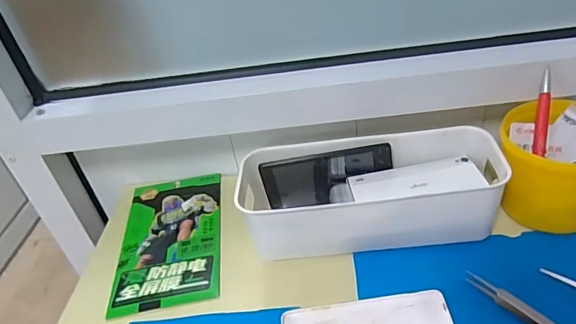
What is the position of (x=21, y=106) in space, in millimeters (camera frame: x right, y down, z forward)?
(-278, -58, 497)

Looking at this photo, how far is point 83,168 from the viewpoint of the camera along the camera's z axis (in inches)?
23.23

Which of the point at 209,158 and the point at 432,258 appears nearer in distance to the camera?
the point at 432,258

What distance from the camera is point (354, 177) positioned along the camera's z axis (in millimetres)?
464

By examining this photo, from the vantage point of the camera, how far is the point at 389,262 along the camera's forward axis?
436 millimetres

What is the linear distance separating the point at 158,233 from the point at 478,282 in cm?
33.4

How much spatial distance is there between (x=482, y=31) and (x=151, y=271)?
91.0cm

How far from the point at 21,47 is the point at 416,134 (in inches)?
16.58

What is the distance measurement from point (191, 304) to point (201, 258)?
0.172 ft

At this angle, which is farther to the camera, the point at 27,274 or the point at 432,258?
the point at 27,274

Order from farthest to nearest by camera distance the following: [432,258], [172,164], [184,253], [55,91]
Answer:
[172,164], [55,91], [184,253], [432,258]

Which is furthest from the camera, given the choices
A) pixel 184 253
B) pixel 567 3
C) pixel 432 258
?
pixel 567 3

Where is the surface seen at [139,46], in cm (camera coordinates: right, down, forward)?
(-24.1, -18.7, 76.2)

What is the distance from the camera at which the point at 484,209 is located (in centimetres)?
41.2

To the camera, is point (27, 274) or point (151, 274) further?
point (27, 274)

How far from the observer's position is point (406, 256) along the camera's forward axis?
17.25 inches

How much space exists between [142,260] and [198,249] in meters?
0.06

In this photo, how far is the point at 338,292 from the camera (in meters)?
0.42

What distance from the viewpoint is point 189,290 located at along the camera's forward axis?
44.3 cm

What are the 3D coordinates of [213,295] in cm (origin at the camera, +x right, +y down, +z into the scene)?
(-7.1, 12.7, 43.8)

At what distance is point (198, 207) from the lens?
21.05 inches

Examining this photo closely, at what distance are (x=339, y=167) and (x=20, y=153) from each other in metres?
0.35

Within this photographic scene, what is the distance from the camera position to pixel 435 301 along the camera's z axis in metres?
0.39
